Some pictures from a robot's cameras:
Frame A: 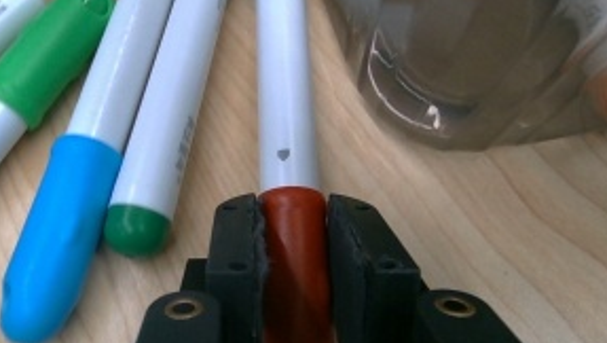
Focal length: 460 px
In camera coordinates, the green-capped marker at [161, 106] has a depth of 11.3 cm.
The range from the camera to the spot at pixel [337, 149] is 12.8 cm.
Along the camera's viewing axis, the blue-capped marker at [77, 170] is 10.1 cm out.
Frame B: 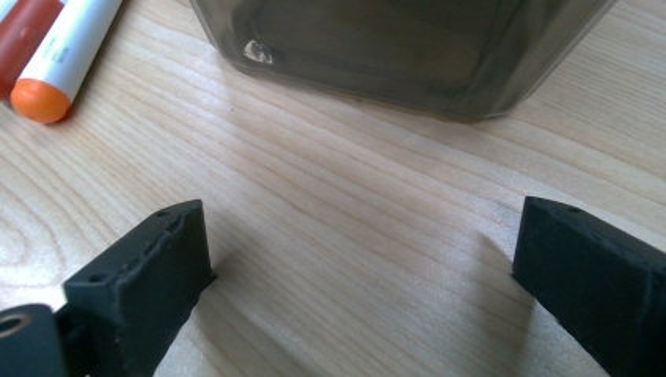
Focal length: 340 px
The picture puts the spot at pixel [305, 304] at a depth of 9.4 cm.
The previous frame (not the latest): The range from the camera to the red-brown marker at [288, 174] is 9.5 cm.
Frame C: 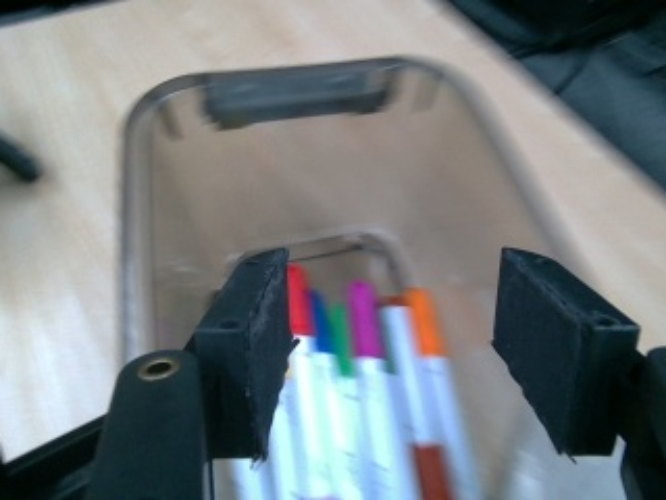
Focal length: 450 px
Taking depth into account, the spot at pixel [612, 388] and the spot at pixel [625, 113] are 169.4 cm apart.
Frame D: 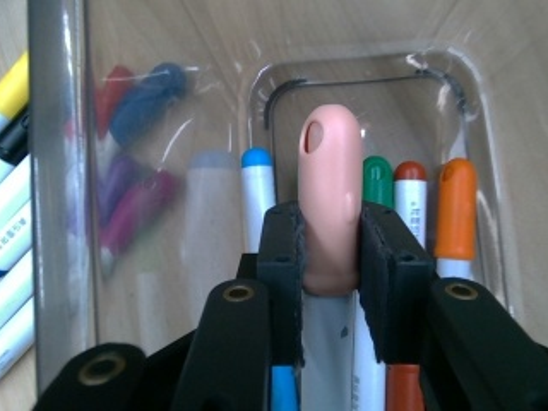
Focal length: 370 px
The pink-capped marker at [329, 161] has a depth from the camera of 9.8 cm.
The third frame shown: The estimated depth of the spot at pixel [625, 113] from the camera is 141.9 cm.
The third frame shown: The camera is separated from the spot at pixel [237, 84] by 21.5 cm.
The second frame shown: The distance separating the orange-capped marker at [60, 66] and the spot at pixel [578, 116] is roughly 18.8 cm.
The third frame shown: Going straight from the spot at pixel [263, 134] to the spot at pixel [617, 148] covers 144.2 cm.
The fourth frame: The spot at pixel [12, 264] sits 18.2 cm from the camera.
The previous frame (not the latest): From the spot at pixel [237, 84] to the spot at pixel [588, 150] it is 31.9 cm.
